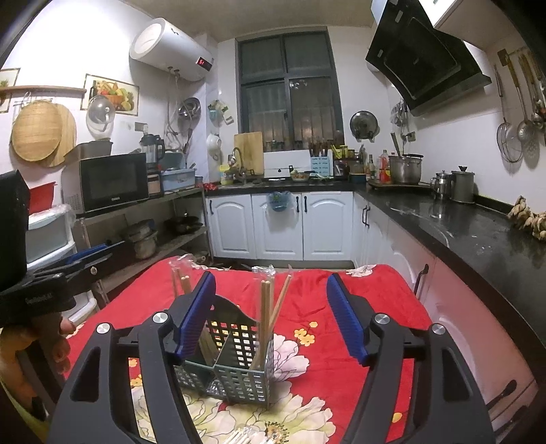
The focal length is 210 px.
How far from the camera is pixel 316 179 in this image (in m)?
1.93

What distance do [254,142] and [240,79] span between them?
90.5 cm

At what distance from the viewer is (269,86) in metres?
2.12

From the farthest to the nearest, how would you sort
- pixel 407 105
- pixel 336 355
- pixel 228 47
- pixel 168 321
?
pixel 228 47, pixel 407 105, pixel 336 355, pixel 168 321

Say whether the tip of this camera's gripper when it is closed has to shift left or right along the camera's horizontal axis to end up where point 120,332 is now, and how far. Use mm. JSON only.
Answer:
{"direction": "left", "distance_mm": 66}

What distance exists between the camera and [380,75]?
1627 mm

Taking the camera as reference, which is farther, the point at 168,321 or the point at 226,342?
the point at 226,342

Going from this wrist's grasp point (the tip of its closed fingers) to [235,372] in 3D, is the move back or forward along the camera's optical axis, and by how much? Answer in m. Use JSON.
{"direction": "forward", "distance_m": 0.069}

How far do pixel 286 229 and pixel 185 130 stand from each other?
144.5 cm

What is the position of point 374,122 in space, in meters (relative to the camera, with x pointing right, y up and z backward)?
(1.048, 1.036, -1.763)

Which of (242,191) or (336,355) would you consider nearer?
(336,355)

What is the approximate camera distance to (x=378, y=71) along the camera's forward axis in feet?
5.22

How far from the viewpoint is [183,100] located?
1.80 meters

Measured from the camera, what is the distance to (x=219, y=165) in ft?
7.35

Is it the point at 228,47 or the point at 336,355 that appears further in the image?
the point at 228,47

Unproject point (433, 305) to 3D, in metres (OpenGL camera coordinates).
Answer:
(0.386, -0.194, -0.358)

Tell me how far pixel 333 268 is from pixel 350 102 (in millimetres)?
1691

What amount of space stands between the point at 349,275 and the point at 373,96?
81.71 inches

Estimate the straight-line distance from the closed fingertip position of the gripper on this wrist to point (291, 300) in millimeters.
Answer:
383

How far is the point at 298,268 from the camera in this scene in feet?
6.02

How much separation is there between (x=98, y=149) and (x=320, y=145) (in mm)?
1960

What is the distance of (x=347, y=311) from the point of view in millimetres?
84

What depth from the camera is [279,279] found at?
0.58m

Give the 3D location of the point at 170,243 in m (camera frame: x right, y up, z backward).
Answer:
(-0.751, -0.140, -1.425)

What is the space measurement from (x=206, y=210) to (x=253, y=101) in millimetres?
1457

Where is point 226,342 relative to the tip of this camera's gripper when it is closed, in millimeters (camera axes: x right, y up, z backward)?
(-61, -122, -115)

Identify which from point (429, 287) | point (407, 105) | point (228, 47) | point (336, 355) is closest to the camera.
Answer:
point (336, 355)
